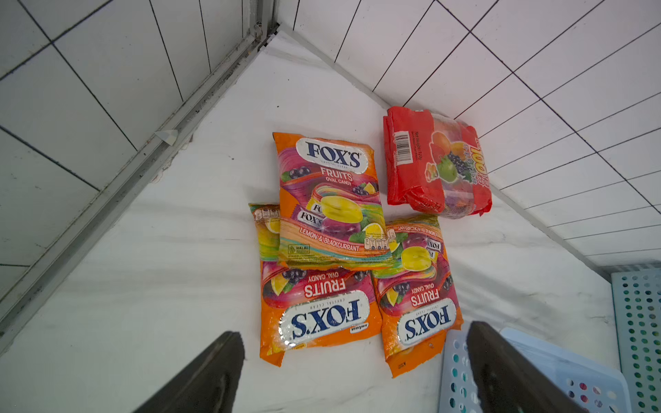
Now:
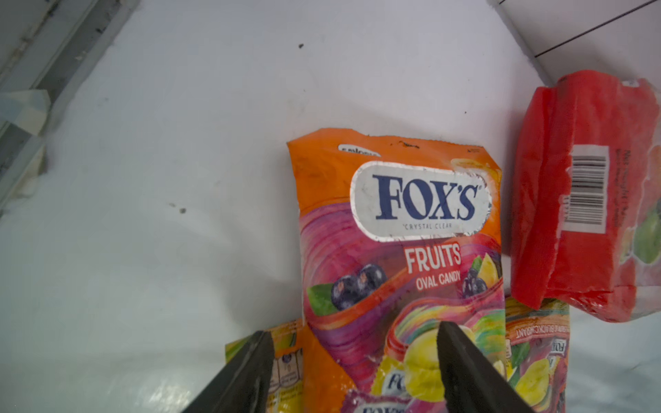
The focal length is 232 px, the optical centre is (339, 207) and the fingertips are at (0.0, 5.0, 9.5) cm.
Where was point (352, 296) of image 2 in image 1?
[297, 174]
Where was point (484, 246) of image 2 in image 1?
[367, 179]
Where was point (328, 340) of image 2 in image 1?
[287, 188]
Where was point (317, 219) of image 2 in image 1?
[284, 152]
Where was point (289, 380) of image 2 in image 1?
[274, 216]
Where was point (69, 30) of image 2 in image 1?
[187, 112]
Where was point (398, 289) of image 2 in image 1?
[317, 177]
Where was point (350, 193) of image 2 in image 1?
[296, 145]
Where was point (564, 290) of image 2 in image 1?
[404, 191]
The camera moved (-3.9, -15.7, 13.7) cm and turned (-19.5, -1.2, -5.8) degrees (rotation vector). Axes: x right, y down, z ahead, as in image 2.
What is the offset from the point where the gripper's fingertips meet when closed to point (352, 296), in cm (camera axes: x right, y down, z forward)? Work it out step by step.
Match in image 1: (297, 174)
Lens distortion: small
Corrected for the turn = (297, 174) rotated by (19.5, 1.2, 5.8) degrees = (306, 82)
Shift in y = 82 - 296 = -214 px
Pixels from centre = 82 - 207 = -125 px
Depth = (focal length * move down - pixels from centre * move ahead) / shift = (232 * (-15.7) - (-125) * 13.7) / (-214) = (-3642.4 - (-1712.5)) / (-214) = -1929.9 / (-214) = 9.0 cm
Right of the camera: about 0.5 cm
Down from the camera: about 3.2 cm
From the fingertips = (right, down, depth) - fingertips = (0.5, 3.2, 9.0) - (0.0, 5.0, 9.5) = (0.5, -1.8, -0.5) cm
Would the fingertips close on that exact spot? no
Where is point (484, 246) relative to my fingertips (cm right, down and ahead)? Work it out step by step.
Match in image 1: (367, 179)
Lens distortion: small
Corrected for the turn = (367, 179) rotated by (19.5, 1.2, 5.8) degrees = (383, 96)
Shift in y = 96 - 246 = -150 px
Pixels from centre = 96 - 207 = -111 px
Depth = (focal length * move down - pixels from centre * move ahead) / shift = (232 * (-15.7) - (-111) * 13.7) / (-150) = (-3642.4 - (-1520.7)) / (-150) = -2121.7 / (-150) = 14.1 cm
Right of the camera: about 8.8 cm
Down from the camera: about 2.2 cm
From the fingertips = (right, down, depth) - fingertips = (8.8, 2.2, 14.1) - (0.0, 5.0, 9.5) = (8.8, -2.8, 4.6) cm
Would the fingertips close on that exact spot? no
